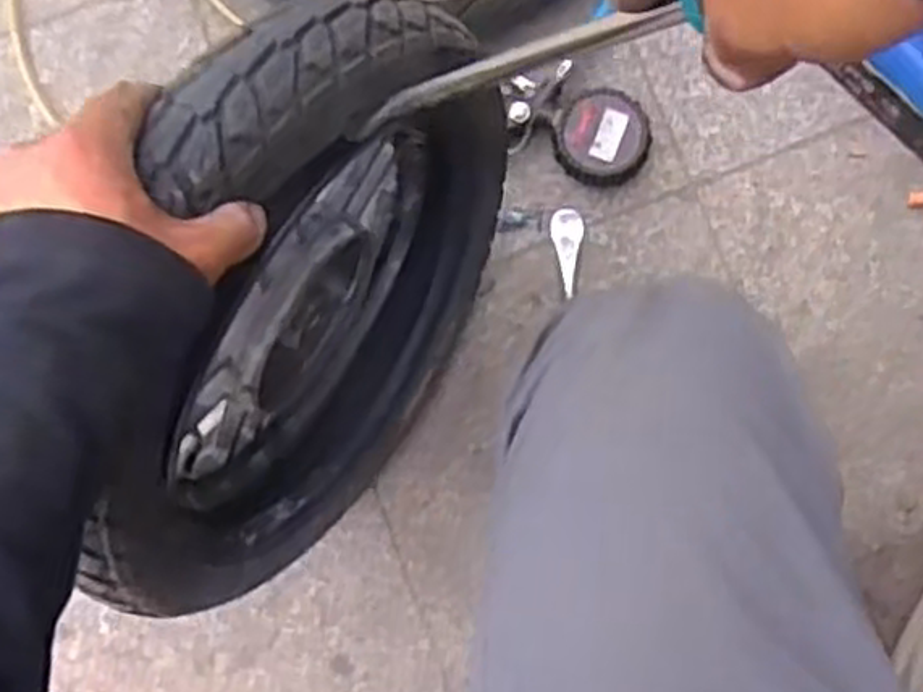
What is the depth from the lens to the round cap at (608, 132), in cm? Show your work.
Edges: (602, 87), (602, 188)
True size across the line of sight ≈ 7.5 cm
Size in pixels = 188 - 87 = 101 px
Focal length ≈ 1100 px
Distance = focal length · true size / size in pixels = 1100 · 7.5 / 101 = 81.7 cm
